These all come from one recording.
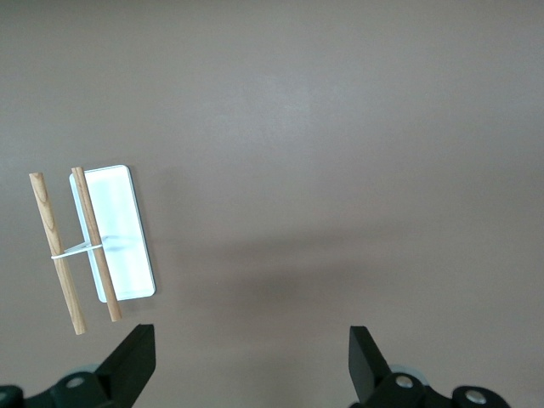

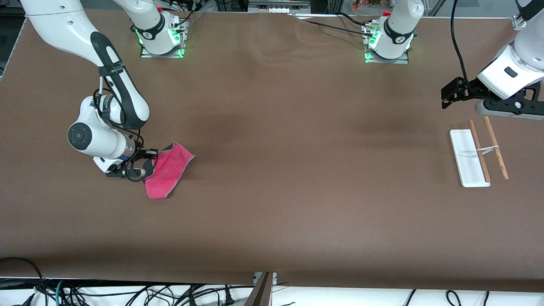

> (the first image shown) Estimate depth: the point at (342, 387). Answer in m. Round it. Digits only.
0.62
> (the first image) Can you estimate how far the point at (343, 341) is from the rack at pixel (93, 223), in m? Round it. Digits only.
0.47
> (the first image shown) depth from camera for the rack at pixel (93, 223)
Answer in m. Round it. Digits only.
0.48
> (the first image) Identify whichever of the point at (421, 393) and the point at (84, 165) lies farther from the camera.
point at (84, 165)
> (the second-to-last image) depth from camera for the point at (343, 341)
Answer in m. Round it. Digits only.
0.60
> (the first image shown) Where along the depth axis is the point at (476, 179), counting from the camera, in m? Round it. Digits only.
0.55
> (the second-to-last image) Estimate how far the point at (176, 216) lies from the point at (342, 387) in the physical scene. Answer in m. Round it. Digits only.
0.44
